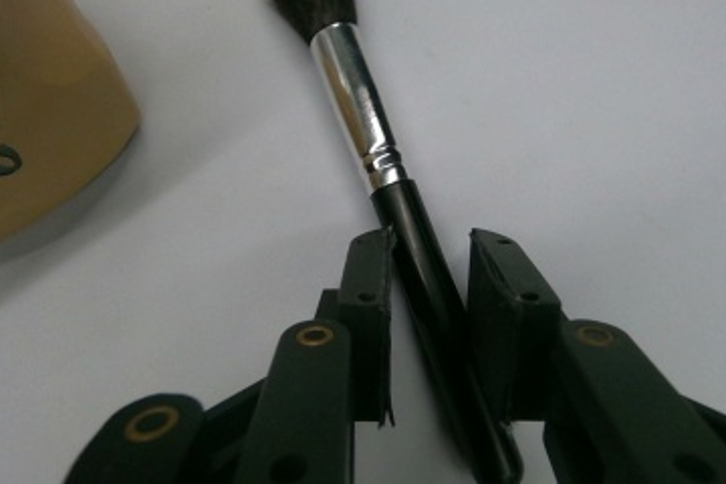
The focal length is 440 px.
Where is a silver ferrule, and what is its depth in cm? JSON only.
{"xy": [335, 47], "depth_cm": 11.5}
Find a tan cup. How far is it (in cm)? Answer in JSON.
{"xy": [47, 111], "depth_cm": 8.8}
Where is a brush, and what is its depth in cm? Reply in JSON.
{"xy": [448, 368], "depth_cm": 8.7}
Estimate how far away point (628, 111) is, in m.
0.12
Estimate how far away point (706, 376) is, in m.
0.11
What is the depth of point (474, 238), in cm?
9.0
